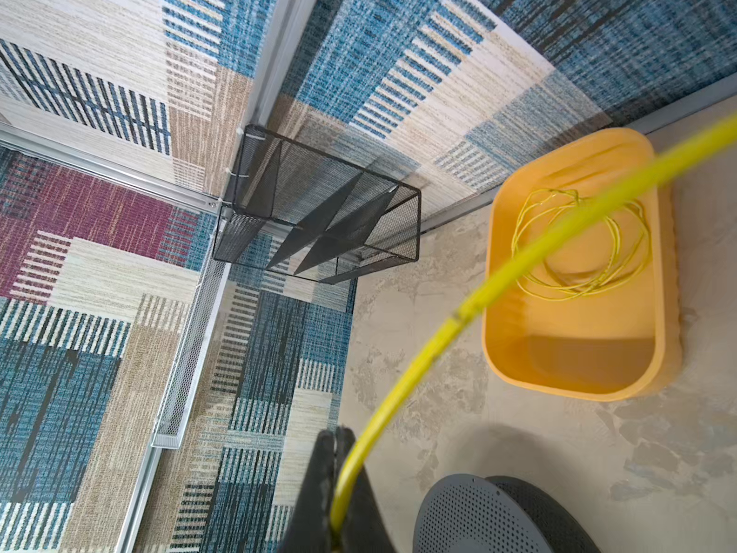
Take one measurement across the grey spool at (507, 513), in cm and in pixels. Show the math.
Physical span ≈ 15.8 cm
Opposite edges: (418, 513), (568, 513)
Span in the image = 568 - 418 = 150 px
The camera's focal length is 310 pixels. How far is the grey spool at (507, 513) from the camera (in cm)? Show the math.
Depth = focal length × physical span / span in the image = 310 × 15.8 / 150 = 32.7 cm
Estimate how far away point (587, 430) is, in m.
0.317
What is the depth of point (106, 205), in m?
0.708
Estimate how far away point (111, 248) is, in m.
0.699
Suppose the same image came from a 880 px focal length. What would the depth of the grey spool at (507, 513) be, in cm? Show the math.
Depth = focal length × physical span / span in the image = 880 × 15.8 / 150 = 92.7 cm
